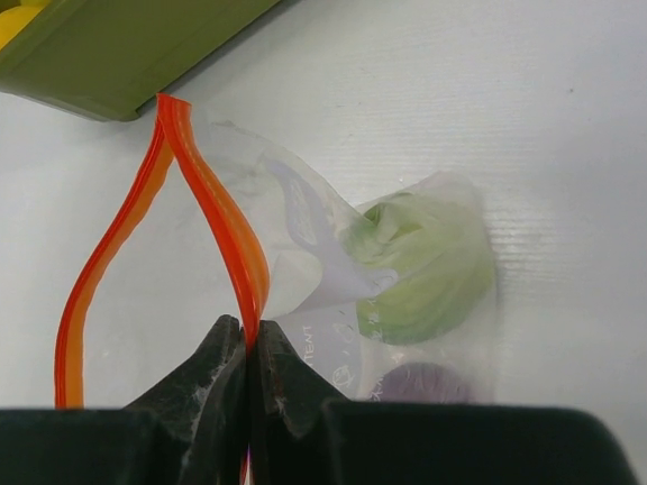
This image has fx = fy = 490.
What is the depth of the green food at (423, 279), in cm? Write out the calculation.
Actual size ≈ 10.6 cm
Endpoints: (409, 193), (434, 337)
Apparent size = √((434 - 409)² + (337 - 193)²) = 146 px
Depth = focal length × actual size / apparent size = 490 × 10.6 / 146 = 35.6 cm
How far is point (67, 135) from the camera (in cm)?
55.5
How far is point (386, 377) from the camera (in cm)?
34.7
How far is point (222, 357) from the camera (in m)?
0.109
